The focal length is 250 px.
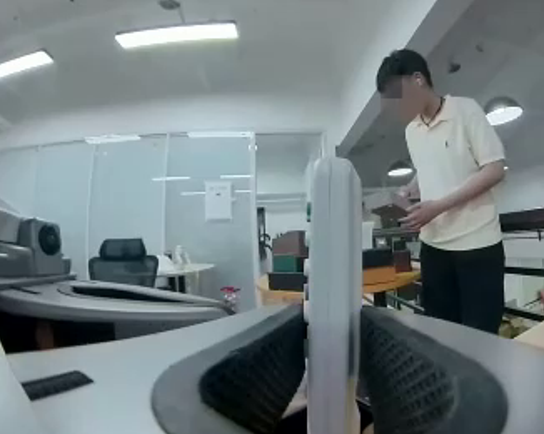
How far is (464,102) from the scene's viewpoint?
0.649m

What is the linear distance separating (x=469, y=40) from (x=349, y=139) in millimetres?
1795

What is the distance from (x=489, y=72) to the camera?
81.56 inches

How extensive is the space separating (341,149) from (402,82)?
2.359 meters

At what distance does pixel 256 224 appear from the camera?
3.030 metres

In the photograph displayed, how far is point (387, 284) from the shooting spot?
0.993m

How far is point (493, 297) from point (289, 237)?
2.747 feet

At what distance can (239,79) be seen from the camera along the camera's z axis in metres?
3.054

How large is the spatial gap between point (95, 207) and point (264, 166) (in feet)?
7.799

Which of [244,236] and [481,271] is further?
[244,236]

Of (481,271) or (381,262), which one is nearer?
(481,271)

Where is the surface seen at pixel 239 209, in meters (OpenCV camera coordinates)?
(-0.387, -0.085, 3.048)

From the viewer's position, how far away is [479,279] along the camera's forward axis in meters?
0.662

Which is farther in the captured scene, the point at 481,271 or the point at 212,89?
the point at 212,89

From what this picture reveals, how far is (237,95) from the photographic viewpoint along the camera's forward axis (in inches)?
120.02

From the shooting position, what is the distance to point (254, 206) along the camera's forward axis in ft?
9.994

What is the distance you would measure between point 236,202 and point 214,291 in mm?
1074

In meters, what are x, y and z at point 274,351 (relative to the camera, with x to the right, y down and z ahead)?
(0.000, 0.046, 0.084)

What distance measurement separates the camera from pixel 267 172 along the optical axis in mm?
3613

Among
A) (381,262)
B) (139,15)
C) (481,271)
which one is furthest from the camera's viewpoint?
(139,15)

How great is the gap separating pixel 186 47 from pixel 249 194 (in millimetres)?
1959

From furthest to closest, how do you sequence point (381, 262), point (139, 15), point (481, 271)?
point (139, 15), point (381, 262), point (481, 271)

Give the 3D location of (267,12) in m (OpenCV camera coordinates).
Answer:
(-0.148, -2.234, 2.280)
